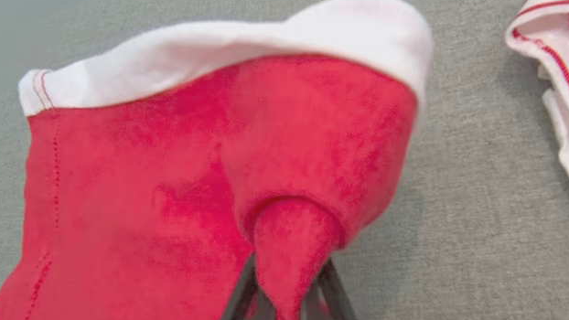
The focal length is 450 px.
Which is further into the scene, pixel [463, 253] or pixel [166, 44]?
pixel [463, 253]

Which is further into the scene, pixel [568, 36] or pixel [15, 150]?
pixel [15, 150]

From the viewpoint of this shot, is pixel [494, 123] under 0.4 m away? (Y/N)
Y

What depth does the camera see pixel [553, 93] at (metres)?
about 0.158 m

Along the viewing direction, how far away is pixel [477, 243] (metres)?
about 0.154 m

What's the as-the-crow-flies distance from pixel [494, 123] to pixel [477, 243] (metres)?
about 0.050 m

